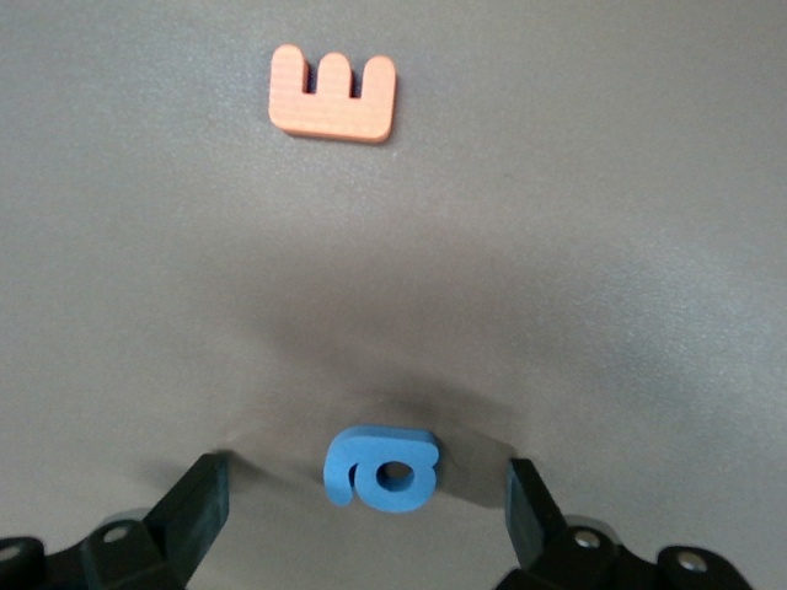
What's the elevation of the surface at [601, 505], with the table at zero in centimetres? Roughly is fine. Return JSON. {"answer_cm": 0}
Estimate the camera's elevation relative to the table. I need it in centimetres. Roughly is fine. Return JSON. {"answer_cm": 14}
